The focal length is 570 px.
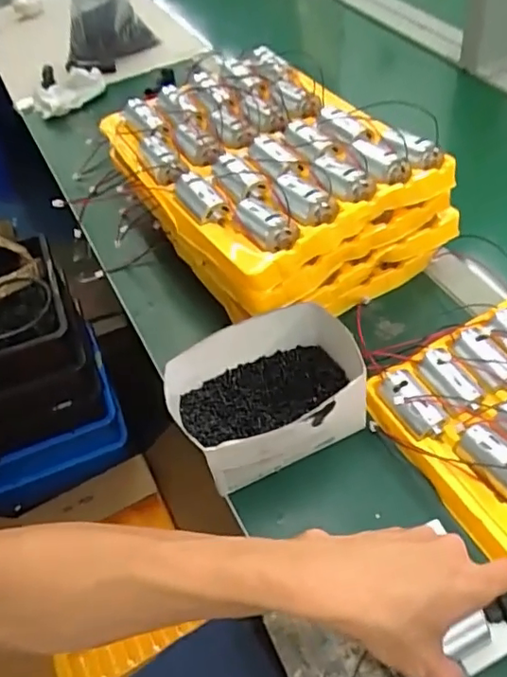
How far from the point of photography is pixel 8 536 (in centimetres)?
34.9

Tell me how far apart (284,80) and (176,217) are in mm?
235

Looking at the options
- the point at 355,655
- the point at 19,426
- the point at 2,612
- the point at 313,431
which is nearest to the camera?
the point at 2,612

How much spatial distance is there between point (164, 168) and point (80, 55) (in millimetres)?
558

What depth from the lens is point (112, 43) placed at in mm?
952

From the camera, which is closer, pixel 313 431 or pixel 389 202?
pixel 313 431

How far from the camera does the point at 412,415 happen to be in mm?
455

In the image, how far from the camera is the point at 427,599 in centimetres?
29.4

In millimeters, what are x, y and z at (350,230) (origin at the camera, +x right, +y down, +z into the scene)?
(85, -93, 486)

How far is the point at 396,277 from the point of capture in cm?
59.4

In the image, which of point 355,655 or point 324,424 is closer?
point 355,655

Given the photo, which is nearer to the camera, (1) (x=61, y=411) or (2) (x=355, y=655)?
(2) (x=355, y=655)

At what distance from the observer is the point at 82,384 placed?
97.5cm

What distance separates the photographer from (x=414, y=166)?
0.516m

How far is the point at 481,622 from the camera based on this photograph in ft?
1.141

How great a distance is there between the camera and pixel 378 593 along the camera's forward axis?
29.4 cm

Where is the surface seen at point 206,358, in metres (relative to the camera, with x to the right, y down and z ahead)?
(-0.039, 0.017, 0.490)

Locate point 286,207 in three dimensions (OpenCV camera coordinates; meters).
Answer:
(0.030, -0.114, 0.496)

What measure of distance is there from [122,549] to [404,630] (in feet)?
0.532

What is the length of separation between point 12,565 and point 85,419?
0.718 meters

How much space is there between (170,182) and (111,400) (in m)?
0.606

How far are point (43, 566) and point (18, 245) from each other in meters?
0.767

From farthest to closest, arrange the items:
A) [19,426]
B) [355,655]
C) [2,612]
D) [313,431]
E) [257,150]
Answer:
[19,426] > [257,150] > [313,431] > [355,655] > [2,612]
